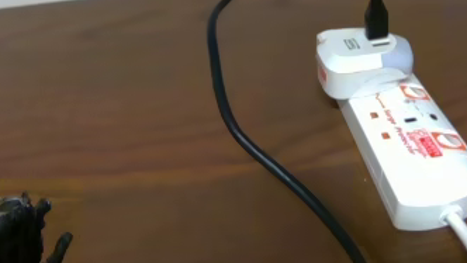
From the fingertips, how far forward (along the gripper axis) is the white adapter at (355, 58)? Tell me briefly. 23.1 cm along the approach axis.
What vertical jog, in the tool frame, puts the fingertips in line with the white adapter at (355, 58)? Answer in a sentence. You'd move 5.8 cm down.
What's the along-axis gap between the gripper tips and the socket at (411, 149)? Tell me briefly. Looks like 16.9 cm.
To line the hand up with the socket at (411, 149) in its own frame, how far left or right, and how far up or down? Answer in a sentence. Go 9.5 cm right and 9.4 cm down.
